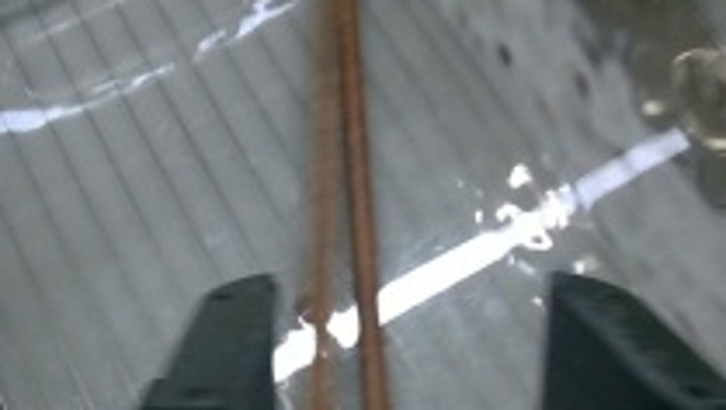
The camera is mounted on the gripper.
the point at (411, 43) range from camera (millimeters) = 216
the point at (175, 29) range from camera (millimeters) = 217
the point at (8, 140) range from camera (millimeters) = 203
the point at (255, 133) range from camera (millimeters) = 205
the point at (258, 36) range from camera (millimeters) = 217
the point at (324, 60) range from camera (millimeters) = 214
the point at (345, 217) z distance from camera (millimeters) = 196
